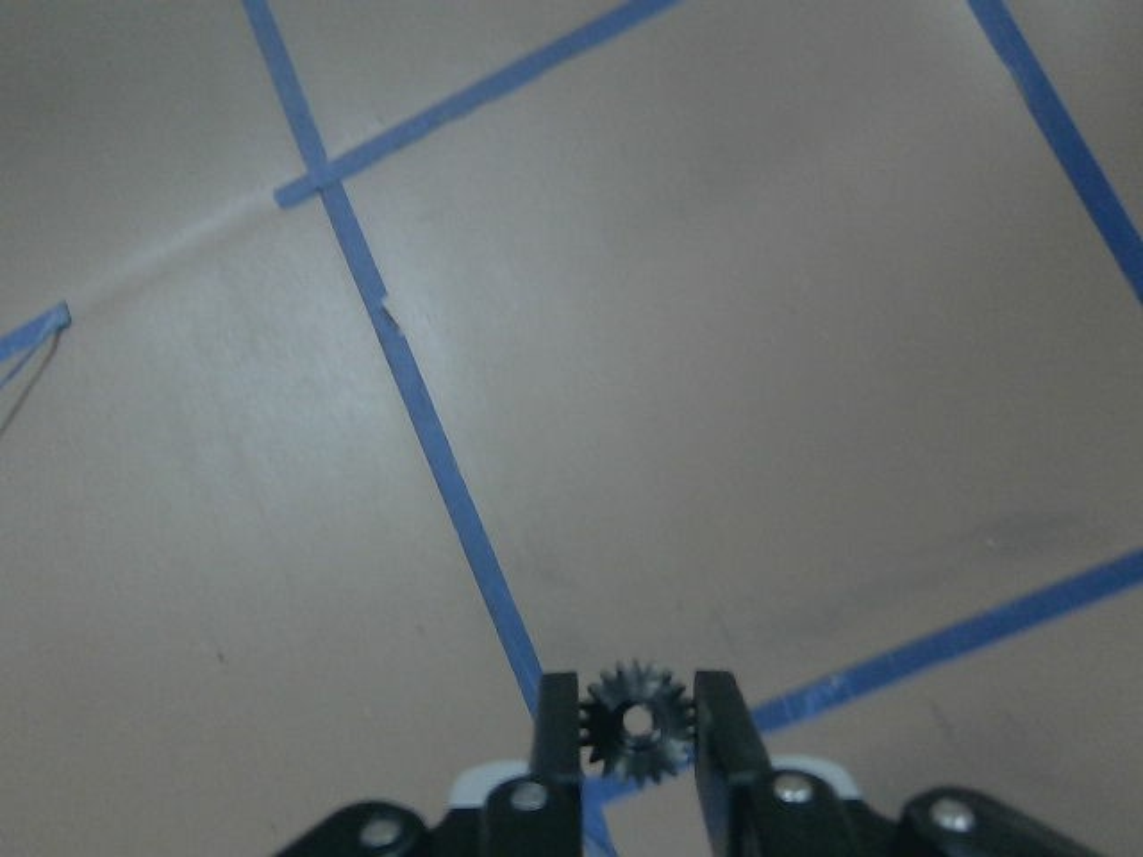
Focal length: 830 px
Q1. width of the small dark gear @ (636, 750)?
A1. 0.019 metres

